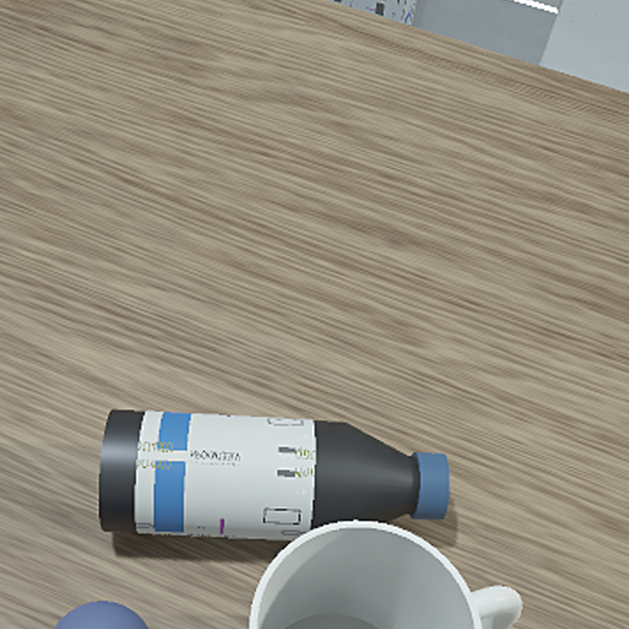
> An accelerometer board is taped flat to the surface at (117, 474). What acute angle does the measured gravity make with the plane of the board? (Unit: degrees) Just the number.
59
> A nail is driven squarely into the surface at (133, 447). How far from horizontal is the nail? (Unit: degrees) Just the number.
84
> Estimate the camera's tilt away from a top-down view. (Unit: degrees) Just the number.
39
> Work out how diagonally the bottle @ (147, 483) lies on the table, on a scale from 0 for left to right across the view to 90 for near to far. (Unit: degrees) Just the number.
0
